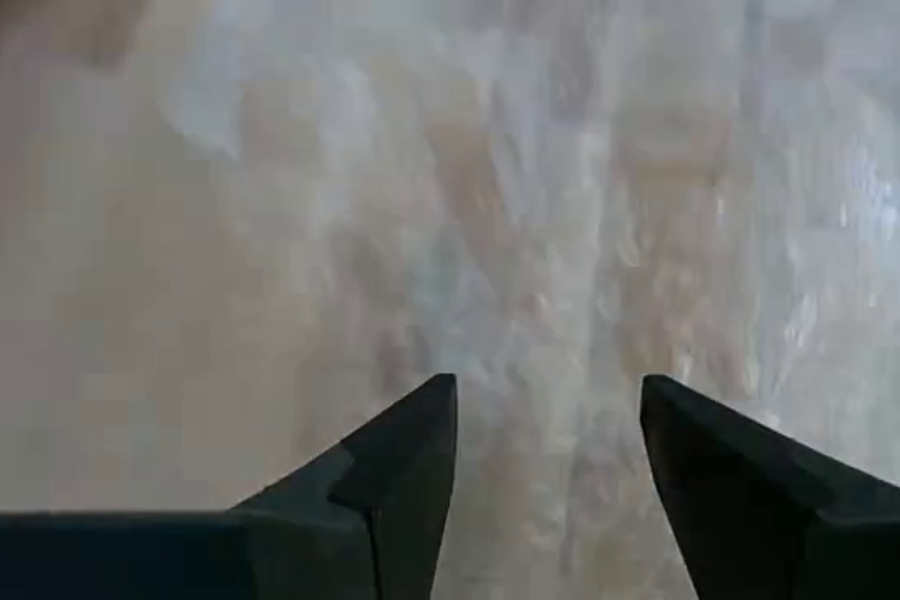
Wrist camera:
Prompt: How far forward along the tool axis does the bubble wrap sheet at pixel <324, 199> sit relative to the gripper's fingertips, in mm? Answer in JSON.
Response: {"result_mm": 69}

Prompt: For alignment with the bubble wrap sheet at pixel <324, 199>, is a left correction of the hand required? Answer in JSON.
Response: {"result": true}

